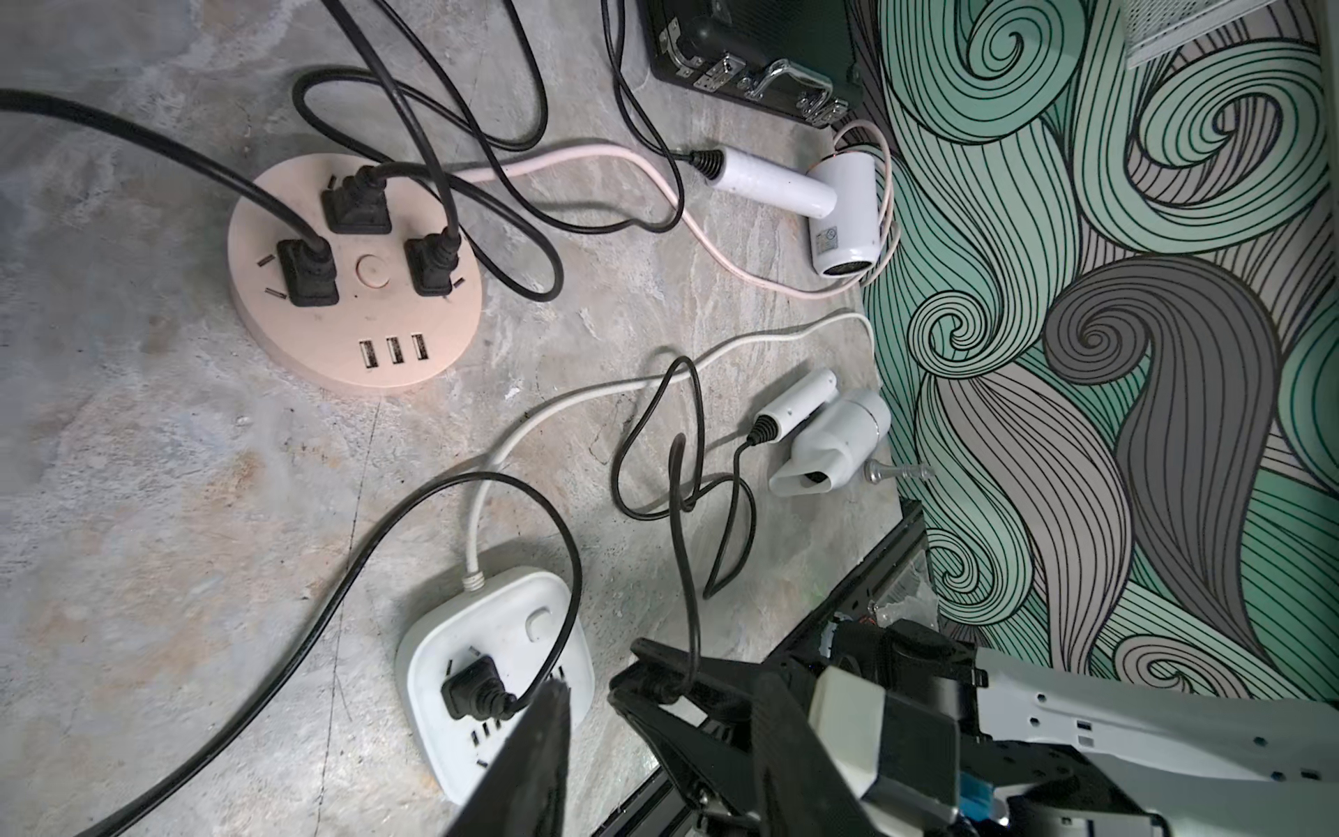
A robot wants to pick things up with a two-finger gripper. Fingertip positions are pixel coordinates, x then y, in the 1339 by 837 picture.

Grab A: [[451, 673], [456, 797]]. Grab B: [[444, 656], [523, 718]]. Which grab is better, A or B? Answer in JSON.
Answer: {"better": "B", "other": "slips"}

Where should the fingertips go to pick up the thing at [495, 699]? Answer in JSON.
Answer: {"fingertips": [[466, 662], [493, 723]]}

